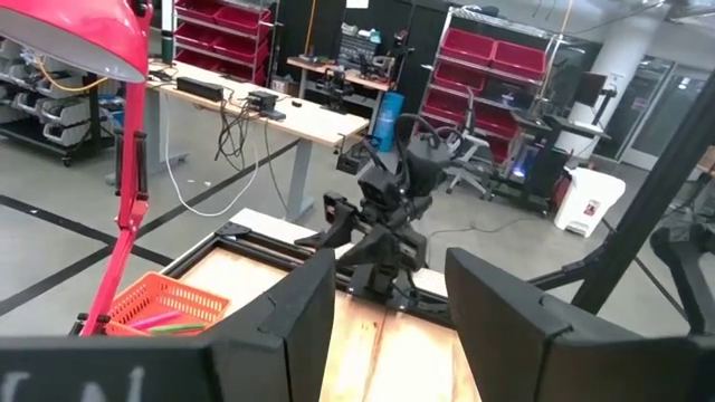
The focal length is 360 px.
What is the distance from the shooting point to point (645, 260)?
11.858 feet

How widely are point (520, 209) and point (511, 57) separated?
1889 mm

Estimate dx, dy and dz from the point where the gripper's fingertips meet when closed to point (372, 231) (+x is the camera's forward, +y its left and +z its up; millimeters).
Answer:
(387, -6, -19)

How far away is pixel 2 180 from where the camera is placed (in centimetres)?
227.0

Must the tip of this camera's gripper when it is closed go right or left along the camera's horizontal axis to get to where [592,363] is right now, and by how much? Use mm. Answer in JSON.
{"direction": "right", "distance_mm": 22}

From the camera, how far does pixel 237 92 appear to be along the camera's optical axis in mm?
2264

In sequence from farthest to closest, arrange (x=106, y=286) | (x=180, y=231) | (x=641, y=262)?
(x=641, y=262)
(x=180, y=231)
(x=106, y=286)

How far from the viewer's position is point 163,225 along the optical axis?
2.250m

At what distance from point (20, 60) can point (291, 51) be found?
3.147 meters

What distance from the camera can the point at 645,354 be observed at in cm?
4.1

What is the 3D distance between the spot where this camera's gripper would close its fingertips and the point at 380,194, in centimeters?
39.2

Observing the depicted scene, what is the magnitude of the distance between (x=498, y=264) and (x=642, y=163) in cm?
312.6

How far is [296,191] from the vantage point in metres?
2.539

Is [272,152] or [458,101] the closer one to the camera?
[272,152]

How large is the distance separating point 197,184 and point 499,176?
10.878 feet

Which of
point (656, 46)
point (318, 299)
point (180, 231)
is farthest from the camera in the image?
point (656, 46)

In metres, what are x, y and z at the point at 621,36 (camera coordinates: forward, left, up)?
(4.257, -3.111, 2.001)

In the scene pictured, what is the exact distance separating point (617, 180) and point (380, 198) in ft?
12.913

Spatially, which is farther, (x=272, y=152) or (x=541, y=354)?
(x=272, y=152)

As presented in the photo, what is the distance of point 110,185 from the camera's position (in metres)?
2.507

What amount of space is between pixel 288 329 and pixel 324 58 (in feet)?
17.476

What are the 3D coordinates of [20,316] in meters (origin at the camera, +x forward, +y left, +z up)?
(1.483, 1.407, -0.465)

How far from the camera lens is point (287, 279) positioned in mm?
82

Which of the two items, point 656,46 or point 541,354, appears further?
point 656,46

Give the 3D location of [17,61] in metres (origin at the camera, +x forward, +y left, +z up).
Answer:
(2.406, 2.301, 0.954)

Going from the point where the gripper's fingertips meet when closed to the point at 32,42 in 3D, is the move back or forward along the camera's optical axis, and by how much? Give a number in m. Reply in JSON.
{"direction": "forward", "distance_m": 0.172}

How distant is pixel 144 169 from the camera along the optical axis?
0.437 metres
